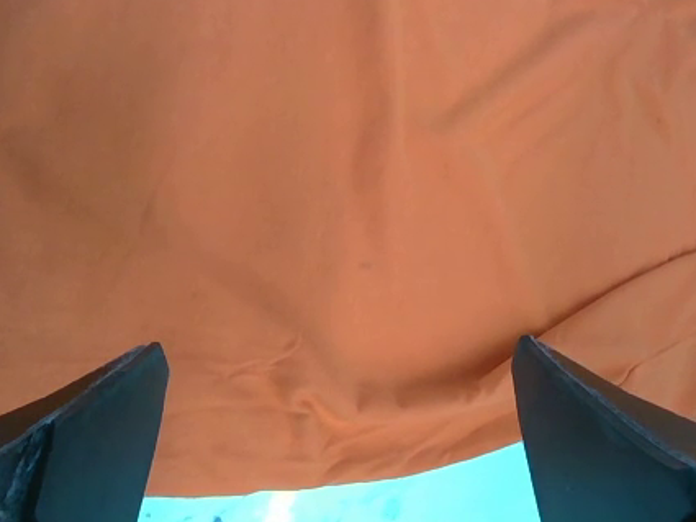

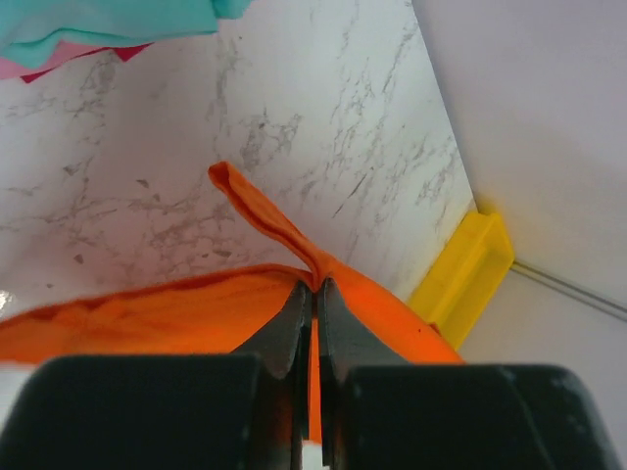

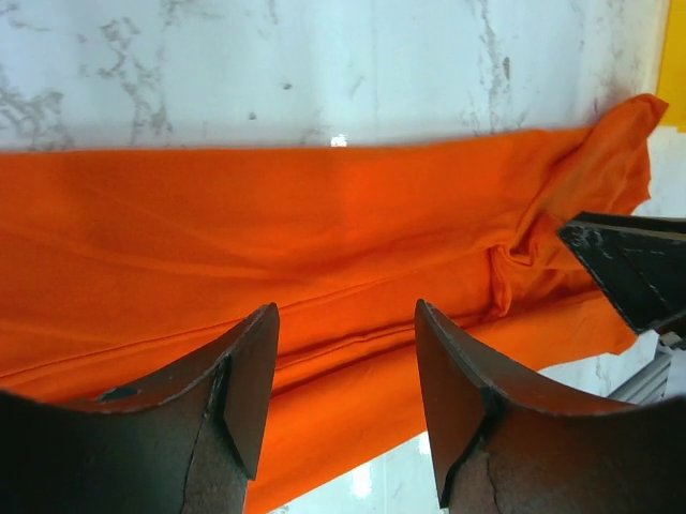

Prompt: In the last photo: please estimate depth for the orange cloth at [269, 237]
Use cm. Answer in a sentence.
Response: The estimated depth of the orange cloth at [269, 237] from the camera is 20.3 cm.

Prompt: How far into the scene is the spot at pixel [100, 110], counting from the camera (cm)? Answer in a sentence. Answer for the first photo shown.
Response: Judging by eye, the spot at pixel [100, 110] is 21.3 cm from the camera.

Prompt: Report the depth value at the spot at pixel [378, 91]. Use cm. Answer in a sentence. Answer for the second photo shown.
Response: Along the camera's viewing axis, the spot at pixel [378, 91] is 52.1 cm out.

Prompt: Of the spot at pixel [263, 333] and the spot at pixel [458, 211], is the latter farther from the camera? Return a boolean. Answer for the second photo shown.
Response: True

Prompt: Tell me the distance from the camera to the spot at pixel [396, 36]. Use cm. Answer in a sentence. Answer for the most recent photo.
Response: Measured from the camera, the spot at pixel [396, 36] is 22.3 cm away.

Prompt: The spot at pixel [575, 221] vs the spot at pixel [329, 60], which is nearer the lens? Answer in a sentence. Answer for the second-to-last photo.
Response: Comparing the spot at pixel [575, 221] and the spot at pixel [329, 60], the smaller distance from the camera belongs to the spot at pixel [329, 60].

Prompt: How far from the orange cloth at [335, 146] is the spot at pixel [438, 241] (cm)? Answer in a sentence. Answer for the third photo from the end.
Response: The straight-line distance between the spot at pixel [438, 241] and the orange cloth at [335, 146] is 7.3 cm.

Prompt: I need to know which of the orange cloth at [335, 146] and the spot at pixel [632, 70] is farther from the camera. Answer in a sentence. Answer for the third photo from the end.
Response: Depth comparison of the orange cloth at [335, 146] and the spot at pixel [632, 70]: the farther is the spot at pixel [632, 70].

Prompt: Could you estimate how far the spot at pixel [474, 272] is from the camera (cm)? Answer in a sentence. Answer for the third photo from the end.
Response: The spot at pixel [474, 272] is at a depth of 32.5 cm.

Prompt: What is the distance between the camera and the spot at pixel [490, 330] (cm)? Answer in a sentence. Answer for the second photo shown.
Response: The estimated depth of the spot at pixel [490, 330] from the camera is 93.4 cm.

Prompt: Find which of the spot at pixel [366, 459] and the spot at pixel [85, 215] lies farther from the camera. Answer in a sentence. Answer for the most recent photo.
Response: Measured from the camera, the farther of the spot at pixel [366, 459] and the spot at pixel [85, 215] is the spot at pixel [366, 459].

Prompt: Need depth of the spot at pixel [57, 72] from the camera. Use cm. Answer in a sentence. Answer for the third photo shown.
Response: The camera is separated from the spot at pixel [57, 72] by 14.6 cm.

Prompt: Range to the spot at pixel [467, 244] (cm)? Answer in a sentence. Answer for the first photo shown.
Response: The spot at pixel [467, 244] has a depth from the camera of 32.0 cm.

